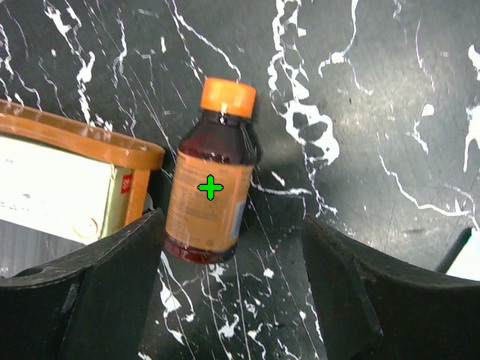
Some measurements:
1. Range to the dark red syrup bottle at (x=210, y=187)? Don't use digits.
fifteen centimetres
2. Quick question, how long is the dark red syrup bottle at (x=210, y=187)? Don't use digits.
ten centimetres
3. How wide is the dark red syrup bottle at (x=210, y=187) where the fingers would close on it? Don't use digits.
four centimetres
